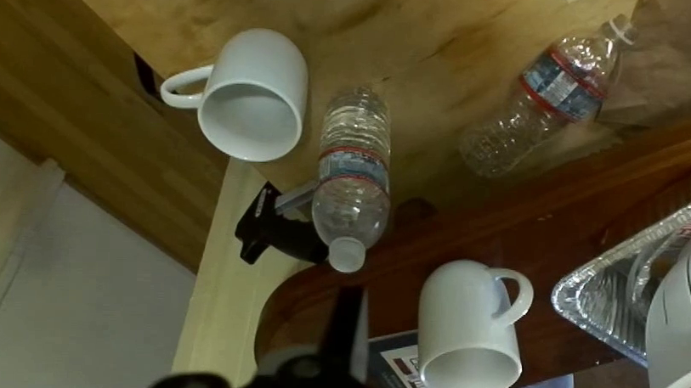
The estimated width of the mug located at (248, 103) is 10.3 centimeters.
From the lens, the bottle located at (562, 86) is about 54.1 centimeters away.
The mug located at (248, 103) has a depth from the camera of 54.6 centimeters.
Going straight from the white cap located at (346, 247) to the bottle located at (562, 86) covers 23.6 centimeters.
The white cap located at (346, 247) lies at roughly 47.8 centimeters from the camera.
